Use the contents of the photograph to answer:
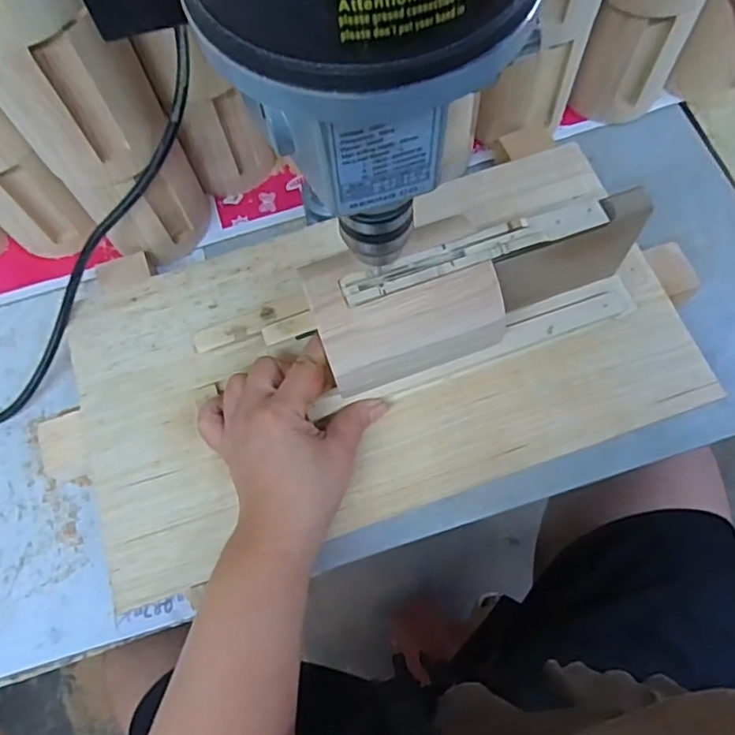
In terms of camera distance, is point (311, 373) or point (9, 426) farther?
point (9, 426)

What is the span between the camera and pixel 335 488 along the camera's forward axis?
33.9 centimetres

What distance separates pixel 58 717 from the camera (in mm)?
979

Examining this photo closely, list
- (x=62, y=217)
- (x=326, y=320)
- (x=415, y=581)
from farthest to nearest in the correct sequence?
(x=415, y=581)
(x=62, y=217)
(x=326, y=320)

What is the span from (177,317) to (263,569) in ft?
0.64

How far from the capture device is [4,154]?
383mm

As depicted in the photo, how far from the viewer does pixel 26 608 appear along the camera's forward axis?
1.271 ft

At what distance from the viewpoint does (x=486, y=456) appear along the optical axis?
14.95 inches

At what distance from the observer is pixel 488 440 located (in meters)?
0.38

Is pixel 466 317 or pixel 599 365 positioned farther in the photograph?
pixel 599 365

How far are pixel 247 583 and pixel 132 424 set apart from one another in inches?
5.81

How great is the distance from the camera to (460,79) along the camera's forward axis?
147 mm

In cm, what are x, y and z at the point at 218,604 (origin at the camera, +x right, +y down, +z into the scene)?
(-7.3, 11.7, 30.3)

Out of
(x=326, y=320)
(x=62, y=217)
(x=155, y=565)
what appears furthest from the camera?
(x=62, y=217)

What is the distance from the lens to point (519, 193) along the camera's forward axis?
453 mm

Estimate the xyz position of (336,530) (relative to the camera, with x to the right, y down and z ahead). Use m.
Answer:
(-0.018, 0.095, 0.361)

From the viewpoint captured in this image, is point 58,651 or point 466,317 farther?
point 58,651

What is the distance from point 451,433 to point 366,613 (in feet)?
2.41

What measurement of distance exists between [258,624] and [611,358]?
260 millimetres

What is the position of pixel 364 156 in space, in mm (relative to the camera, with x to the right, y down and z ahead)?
(-1, -70, 203)

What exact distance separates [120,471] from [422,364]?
201 millimetres

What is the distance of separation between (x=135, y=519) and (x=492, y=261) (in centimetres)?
25.9

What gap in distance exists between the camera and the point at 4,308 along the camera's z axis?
468 millimetres
